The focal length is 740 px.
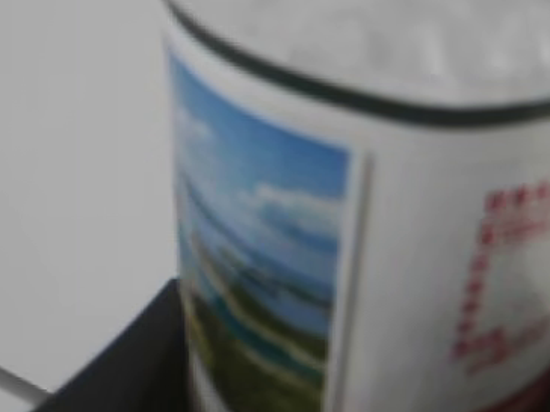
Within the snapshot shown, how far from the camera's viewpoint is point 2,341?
0.349 meters

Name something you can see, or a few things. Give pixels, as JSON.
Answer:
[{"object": "bottle", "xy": [428, 163]}]

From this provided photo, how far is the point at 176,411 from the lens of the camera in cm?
10.3

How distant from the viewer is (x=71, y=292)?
0.322 metres

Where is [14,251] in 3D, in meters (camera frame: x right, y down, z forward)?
(-0.106, 0.018, 0.320)

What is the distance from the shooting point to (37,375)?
35.2 centimetres

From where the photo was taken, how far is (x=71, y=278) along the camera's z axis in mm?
319

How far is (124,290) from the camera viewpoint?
0.313 metres

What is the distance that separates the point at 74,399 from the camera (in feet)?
0.290

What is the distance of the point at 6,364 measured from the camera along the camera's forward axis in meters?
0.357
